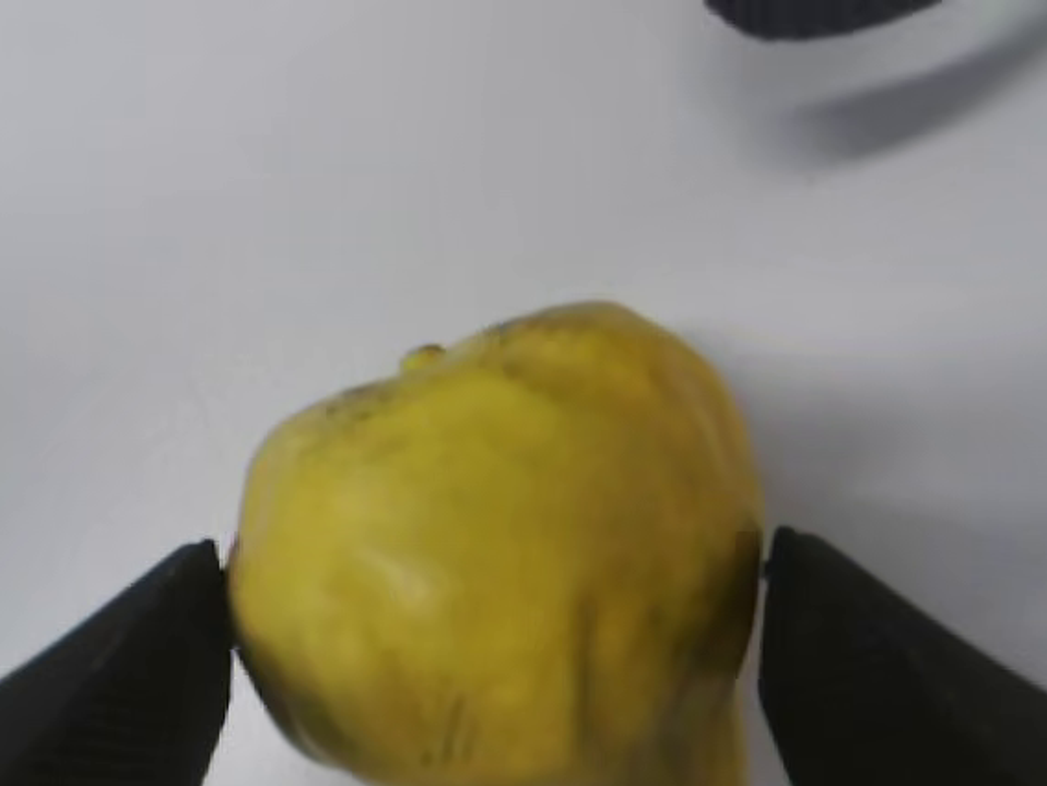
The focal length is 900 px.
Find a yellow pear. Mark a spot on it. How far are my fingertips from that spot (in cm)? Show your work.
Where the fingertips would meet: pixel (494, 599), depth ≈ 12.1 cm
Yellow pear: pixel (496, 548), depth ≈ 9.0 cm
Forward = object depth − fingertip depth = 9.0 − 12.1 = -3.1 cm
Right of the fingertips ≈ 0.0 cm
Down from the fingertips ≈ -1.2 cm
Distance = √(forward² + right² + down²) = √((-3.1)² + 0.0² + (-1.2)²) = 3.3 cm
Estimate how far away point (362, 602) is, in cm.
9.0
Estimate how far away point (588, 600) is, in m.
0.091
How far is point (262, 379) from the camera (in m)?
0.184
